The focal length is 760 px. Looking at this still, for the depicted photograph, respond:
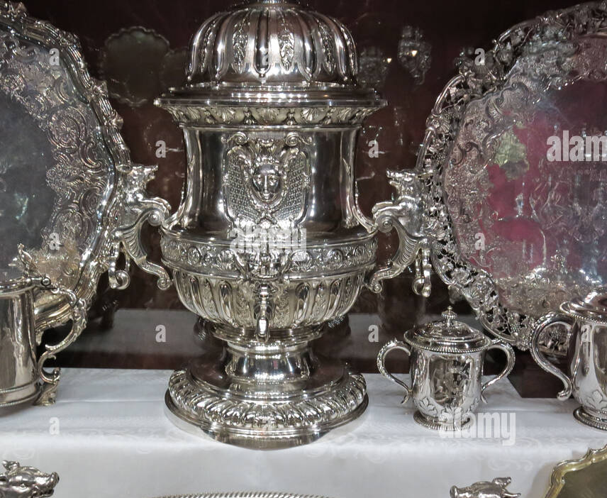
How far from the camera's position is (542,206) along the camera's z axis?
1.38 metres

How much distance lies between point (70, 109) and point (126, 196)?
185mm

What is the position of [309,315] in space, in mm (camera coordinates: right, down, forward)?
(9, 102, 1173)

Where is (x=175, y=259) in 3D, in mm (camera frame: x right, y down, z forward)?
(-199, 17, 1180)

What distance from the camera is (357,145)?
53.4 inches

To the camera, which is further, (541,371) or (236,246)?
(541,371)

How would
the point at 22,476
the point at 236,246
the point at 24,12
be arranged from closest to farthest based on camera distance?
the point at 22,476
the point at 236,246
the point at 24,12

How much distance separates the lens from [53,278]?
4.48ft

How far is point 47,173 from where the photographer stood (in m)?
1.35

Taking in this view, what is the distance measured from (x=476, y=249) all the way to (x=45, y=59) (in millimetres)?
835

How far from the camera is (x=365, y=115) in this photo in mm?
1174

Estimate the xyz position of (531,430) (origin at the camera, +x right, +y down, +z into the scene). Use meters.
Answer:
(0.36, 0.28, 1.20)

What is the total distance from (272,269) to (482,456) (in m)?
0.42

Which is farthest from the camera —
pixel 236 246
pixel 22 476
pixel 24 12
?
pixel 24 12

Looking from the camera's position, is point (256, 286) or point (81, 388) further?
point (81, 388)

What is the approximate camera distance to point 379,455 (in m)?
1.15

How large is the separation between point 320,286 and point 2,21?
735mm

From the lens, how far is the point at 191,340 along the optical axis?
4.88 ft

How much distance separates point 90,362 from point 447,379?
0.70m

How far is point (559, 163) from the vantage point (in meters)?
1.38

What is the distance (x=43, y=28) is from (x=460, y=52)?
0.74 meters

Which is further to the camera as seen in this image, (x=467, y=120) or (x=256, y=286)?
(x=467, y=120)

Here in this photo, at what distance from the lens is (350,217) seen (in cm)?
121
